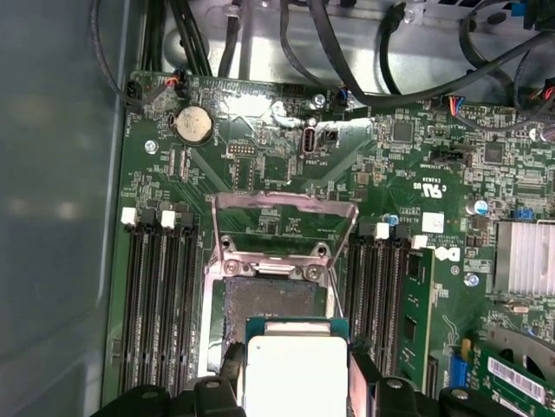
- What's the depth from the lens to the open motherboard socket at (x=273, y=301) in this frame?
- 197 mm
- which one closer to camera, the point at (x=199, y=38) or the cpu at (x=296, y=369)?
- the cpu at (x=296, y=369)
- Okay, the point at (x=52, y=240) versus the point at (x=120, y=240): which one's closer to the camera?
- the point at (x=52, y=240)
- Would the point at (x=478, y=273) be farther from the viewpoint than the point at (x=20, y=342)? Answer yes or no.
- yes
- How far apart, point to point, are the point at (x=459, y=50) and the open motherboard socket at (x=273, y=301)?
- 199 mm
